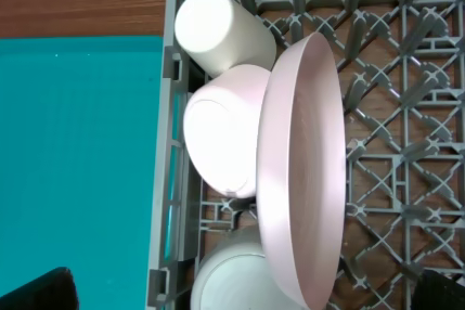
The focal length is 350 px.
Need the vertical delta between the gripper's pointing axis and the grey dish rack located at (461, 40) in tool coordinates. Reply in plain English.
In the wrist view, the vertical jog that puts the tool tip in line with the grey dish rack is 3.6cm up.
How far should you strafe to line up with the grey dish rack? Reply in plain English.
Seen from the wrist camera, the grey dish rack is offset from the fingertips by 20.8cm to the right.
What's the distance to the grey dish rack from the camera position? Reply in plain English.
Relative to the camera, the grey dish rack sits at a depth of 33.6cm.
